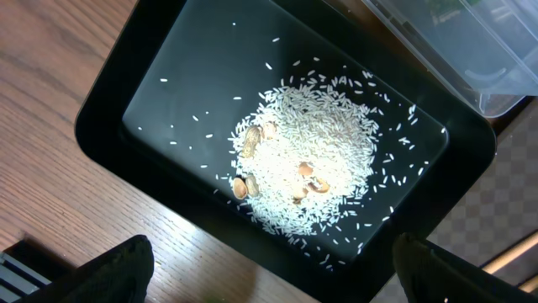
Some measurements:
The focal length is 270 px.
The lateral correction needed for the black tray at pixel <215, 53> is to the left.
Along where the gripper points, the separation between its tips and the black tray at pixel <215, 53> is 0.167 metres.
